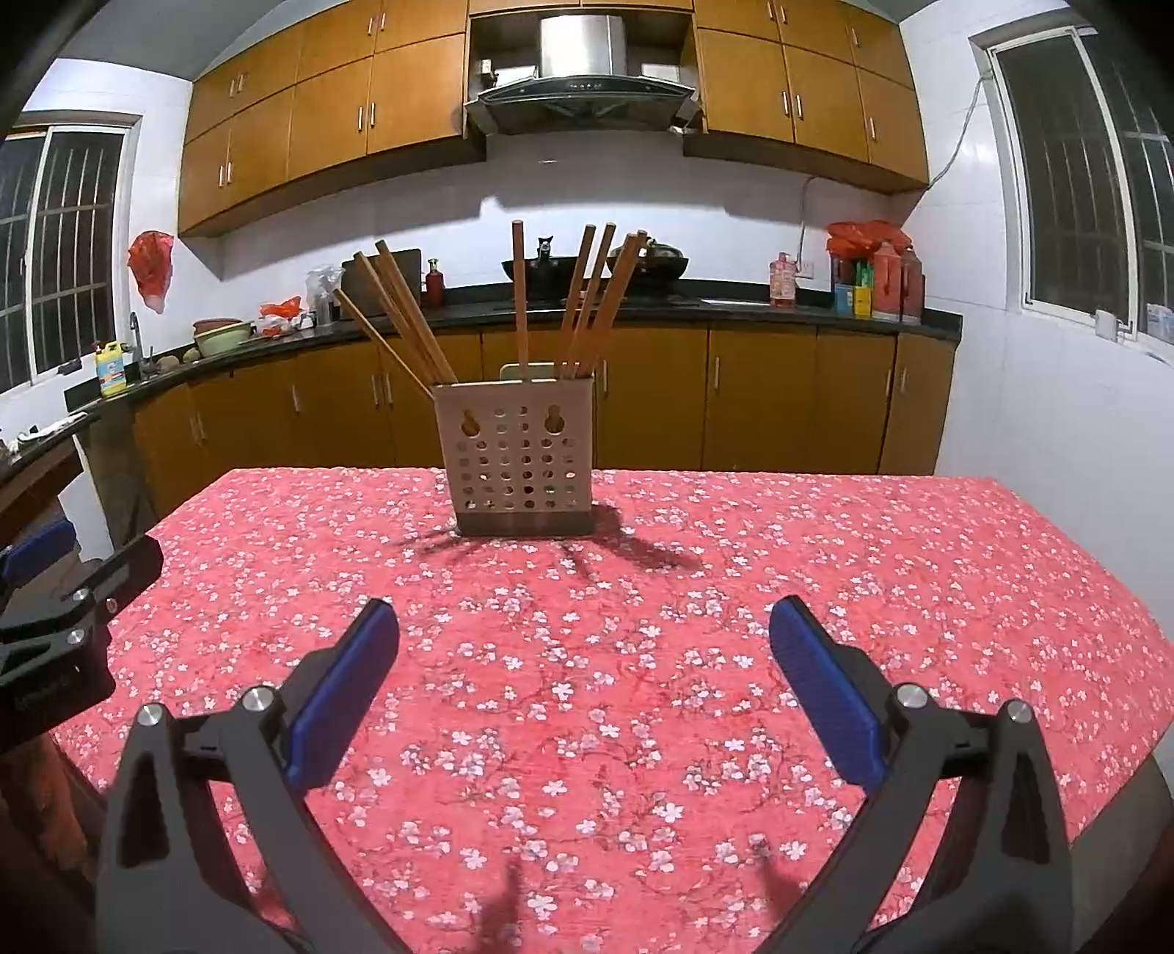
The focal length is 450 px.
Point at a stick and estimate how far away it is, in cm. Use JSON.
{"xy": [580, 326], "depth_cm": 32.0}
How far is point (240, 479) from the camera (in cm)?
53.4
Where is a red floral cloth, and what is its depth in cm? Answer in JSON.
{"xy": [585, 713], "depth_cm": 23.2}
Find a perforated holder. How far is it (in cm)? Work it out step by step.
Location: (515, 442)
Edge pixels: (445, 460), (591, 457)
Size in pixels = sqrt((591 - 445)^2 + (460 - 457)^2) = 146 px
Physical size ≈ 12.8 cm
Depth = focal length * physical size / size in pixels = 450 * 12.8 / 146 = 39.5 cm
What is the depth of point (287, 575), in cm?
33.9
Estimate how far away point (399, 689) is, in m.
0.242
